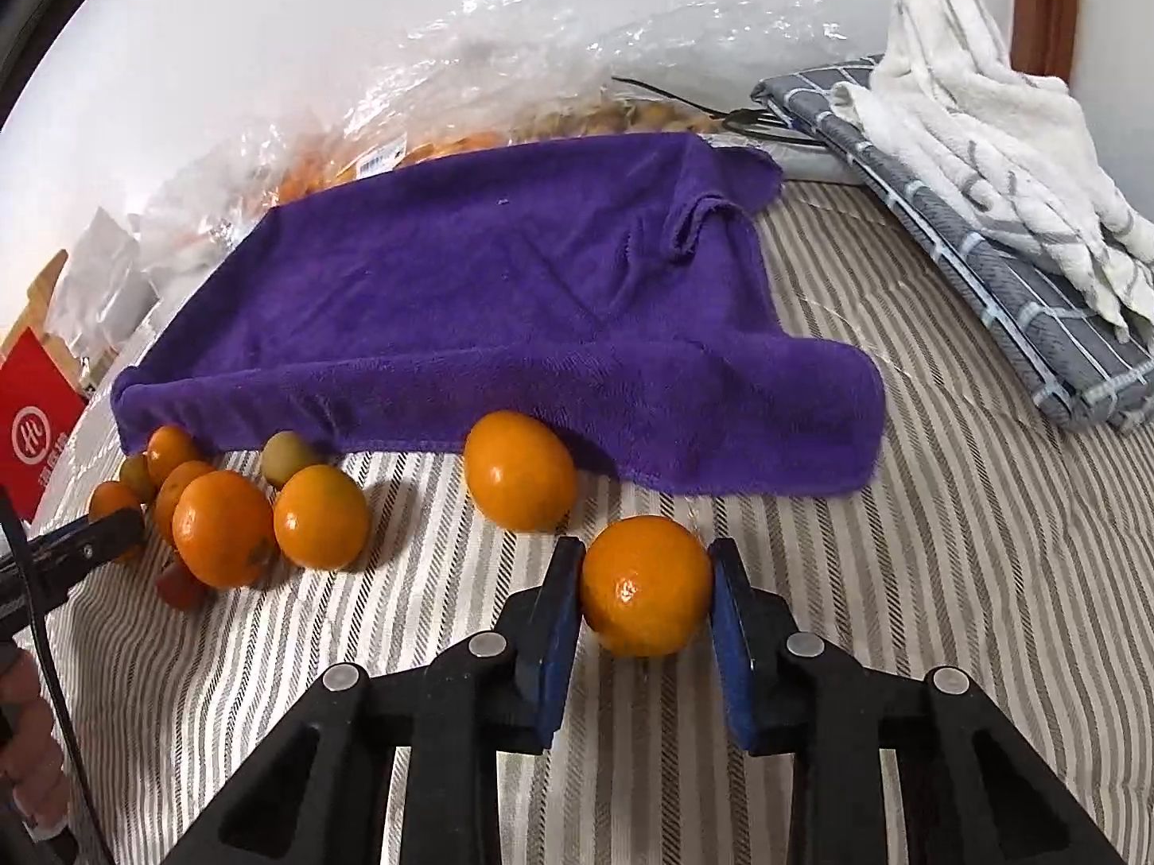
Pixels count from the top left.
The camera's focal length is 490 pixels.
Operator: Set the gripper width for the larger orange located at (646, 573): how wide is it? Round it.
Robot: 1 in.
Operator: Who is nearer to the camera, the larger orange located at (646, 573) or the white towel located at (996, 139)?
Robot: The larger orange.
